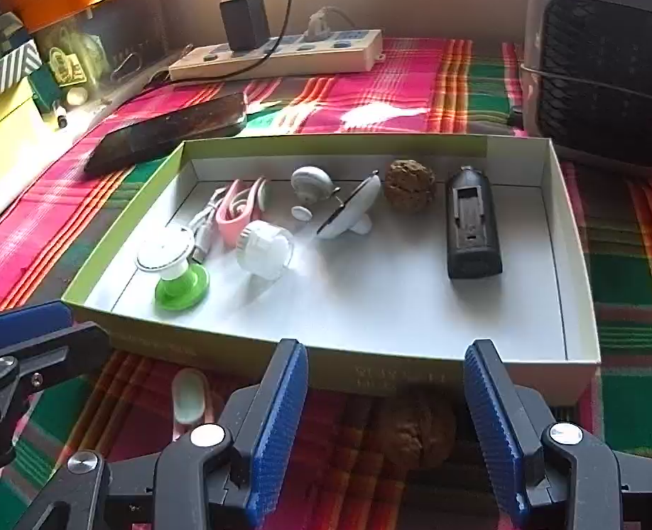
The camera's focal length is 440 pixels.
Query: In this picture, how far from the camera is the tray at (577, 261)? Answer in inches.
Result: Around 6.3 in.
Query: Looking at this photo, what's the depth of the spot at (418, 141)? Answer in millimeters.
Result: Around 242 mm.
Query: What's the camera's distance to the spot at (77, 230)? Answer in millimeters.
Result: Around 306 mm.
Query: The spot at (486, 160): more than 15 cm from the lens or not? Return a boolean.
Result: True
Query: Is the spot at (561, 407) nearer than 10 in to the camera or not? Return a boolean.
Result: True
